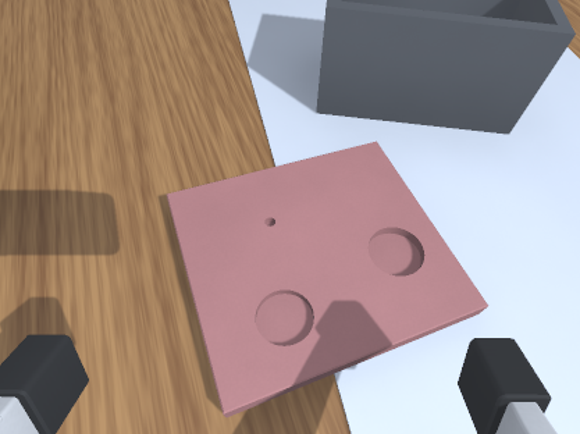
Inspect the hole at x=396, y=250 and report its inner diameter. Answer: approximately 2.1 cm
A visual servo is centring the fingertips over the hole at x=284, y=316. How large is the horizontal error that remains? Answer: approximately 2.1 cm
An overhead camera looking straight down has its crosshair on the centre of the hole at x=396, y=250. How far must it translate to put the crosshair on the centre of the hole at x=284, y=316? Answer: approximately 4.9 cm
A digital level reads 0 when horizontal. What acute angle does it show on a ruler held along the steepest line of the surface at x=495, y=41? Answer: approximately 90 degrees
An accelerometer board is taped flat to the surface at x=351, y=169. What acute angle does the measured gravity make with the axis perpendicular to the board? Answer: approximately 0 degrees
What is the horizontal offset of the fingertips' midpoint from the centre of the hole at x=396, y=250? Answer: approximately 6.5 cm
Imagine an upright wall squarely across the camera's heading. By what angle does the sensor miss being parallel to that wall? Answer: approximately 54 degrees
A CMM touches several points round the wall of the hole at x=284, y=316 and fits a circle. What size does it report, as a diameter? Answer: approximately 1.9 cm
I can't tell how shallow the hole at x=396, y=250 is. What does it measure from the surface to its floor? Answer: approximately 0.4 cm
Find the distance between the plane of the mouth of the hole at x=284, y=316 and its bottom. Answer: approximately 0.3 cm
